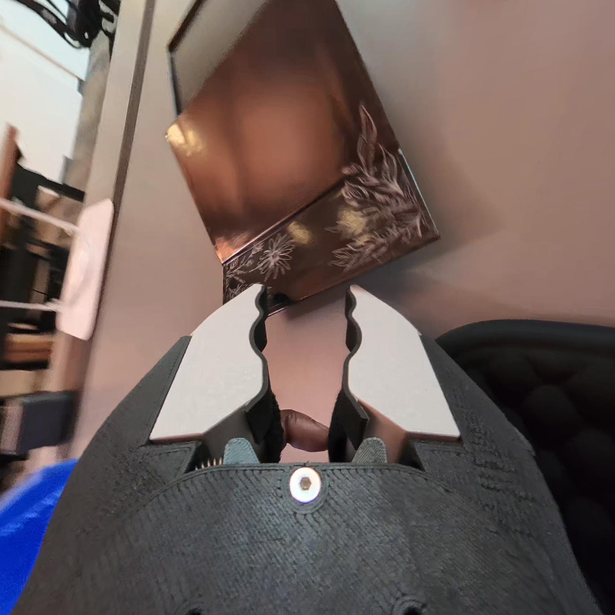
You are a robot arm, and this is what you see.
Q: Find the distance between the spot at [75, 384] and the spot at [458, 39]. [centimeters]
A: 57.4 centimeters
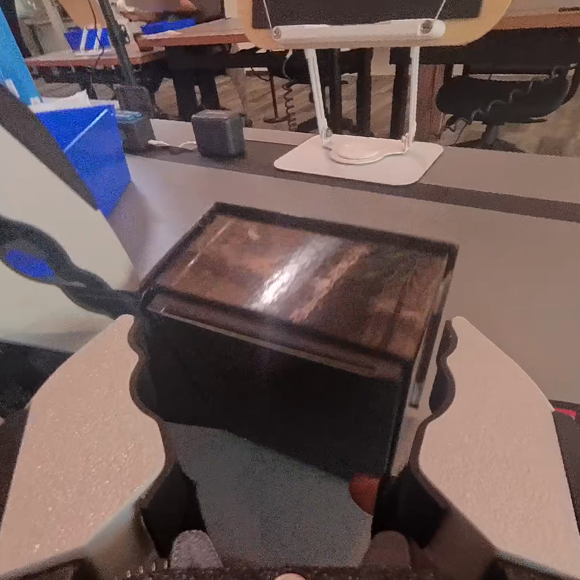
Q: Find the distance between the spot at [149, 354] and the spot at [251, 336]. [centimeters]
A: 6.2 centimeters
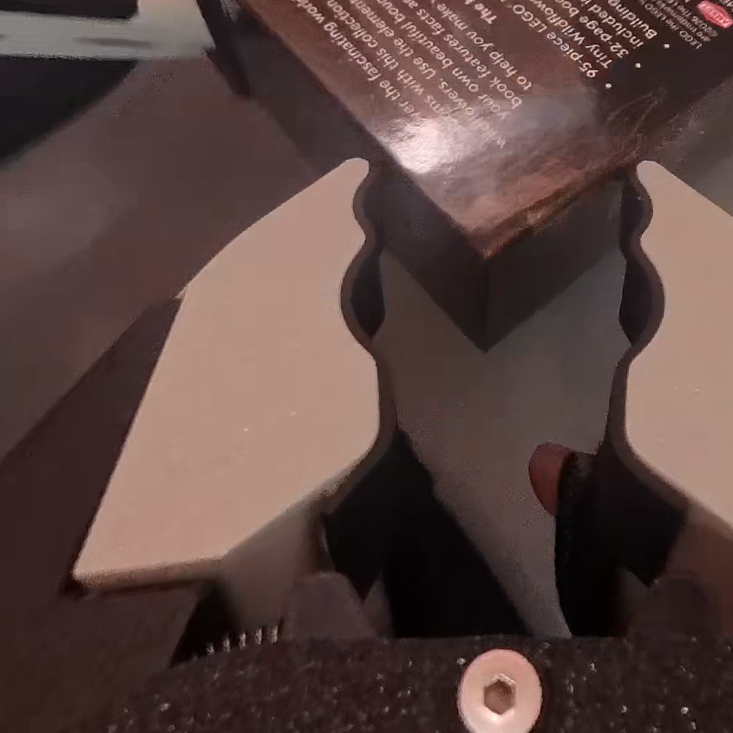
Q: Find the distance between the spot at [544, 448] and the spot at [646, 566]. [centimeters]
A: 11.4 centimeters
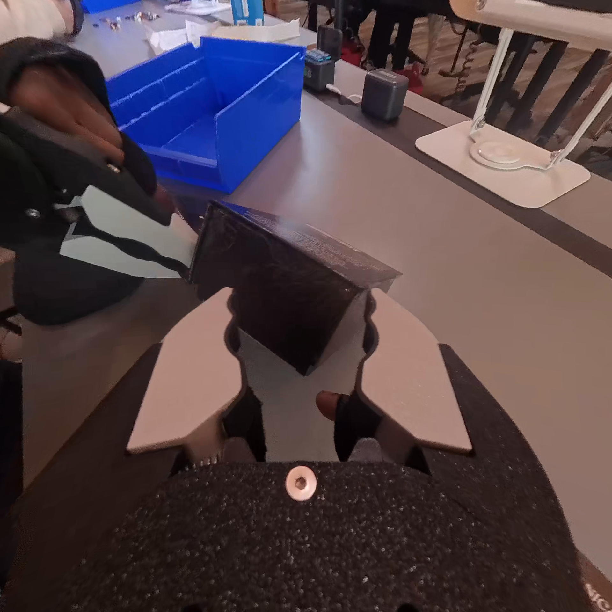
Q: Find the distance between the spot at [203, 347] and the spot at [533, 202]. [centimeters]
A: 46.3 centimeters
